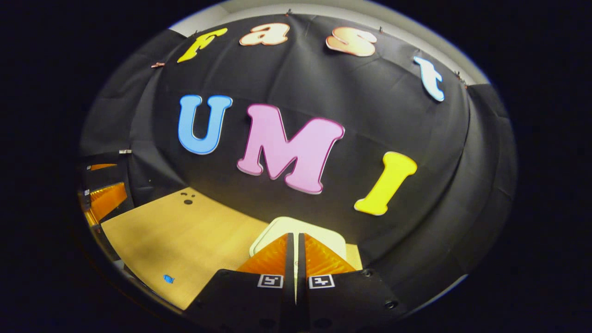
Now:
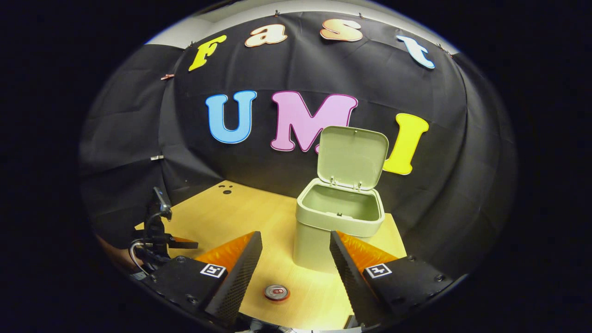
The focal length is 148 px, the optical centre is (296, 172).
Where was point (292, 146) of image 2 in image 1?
[260, 170]
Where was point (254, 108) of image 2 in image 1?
[226, 118]
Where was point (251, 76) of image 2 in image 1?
[233, 79]
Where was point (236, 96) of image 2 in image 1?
[210, 100]
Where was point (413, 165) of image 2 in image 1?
[388, 206]
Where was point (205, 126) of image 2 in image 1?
[174, 128]
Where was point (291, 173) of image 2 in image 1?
[255, 197]
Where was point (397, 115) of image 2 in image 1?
[386, 154]
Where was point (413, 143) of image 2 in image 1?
[394, 185]
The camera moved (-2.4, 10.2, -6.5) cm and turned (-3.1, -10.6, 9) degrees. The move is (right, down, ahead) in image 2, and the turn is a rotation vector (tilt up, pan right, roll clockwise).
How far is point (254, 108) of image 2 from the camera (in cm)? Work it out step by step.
In image 1: (226, 118)
Lens distortion: too large to triangulate
Depth by eye: about 59.5 cm
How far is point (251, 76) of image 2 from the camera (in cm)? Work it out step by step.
In image 1: (233, 79)
Lens distortion: too large to triangulate
Depth by eye: about 52.1 cm
